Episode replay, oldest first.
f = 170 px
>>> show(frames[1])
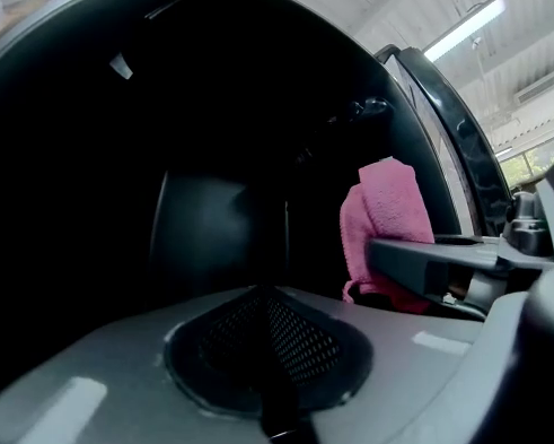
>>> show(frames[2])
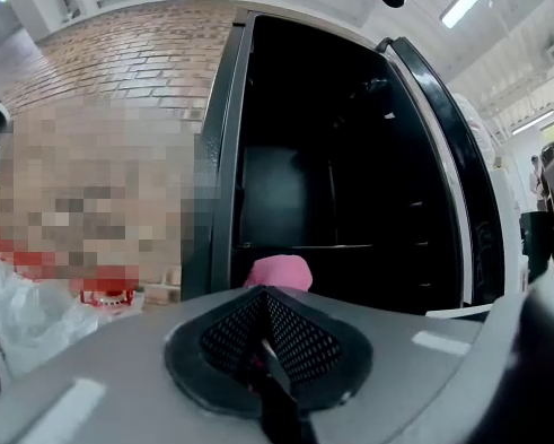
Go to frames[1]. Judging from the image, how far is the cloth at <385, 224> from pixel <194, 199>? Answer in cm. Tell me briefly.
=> I get 31.7 cm.
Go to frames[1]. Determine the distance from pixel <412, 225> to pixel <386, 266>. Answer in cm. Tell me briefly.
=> Roughly 3.6 cm in a straight line.
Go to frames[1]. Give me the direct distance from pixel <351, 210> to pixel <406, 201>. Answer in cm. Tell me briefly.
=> Roughly 5.2 cm.
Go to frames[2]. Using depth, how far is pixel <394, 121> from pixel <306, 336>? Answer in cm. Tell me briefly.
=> roughly 41.6 cm
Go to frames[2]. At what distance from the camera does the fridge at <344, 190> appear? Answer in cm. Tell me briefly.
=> Approximately 47.0 cm.
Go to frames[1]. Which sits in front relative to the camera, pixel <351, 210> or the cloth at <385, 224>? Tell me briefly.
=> It looks like the cloth at <385, 224> is nearer.
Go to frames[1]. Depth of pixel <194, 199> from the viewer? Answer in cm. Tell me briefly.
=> That's 31.4 cm.
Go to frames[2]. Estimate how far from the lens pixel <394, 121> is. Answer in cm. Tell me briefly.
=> Close to 29.0 cm.
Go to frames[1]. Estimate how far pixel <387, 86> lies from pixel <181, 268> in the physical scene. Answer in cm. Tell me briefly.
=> ~46.4 cm
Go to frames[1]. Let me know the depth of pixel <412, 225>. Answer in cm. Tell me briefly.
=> About 11.1 cm from the camera.
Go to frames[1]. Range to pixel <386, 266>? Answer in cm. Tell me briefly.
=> About 11.7 cm.
